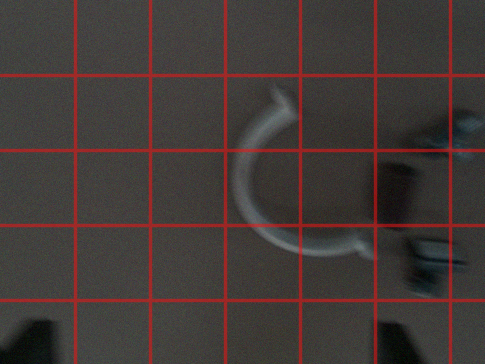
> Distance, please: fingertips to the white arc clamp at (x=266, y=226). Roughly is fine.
approx. 38 centimetres
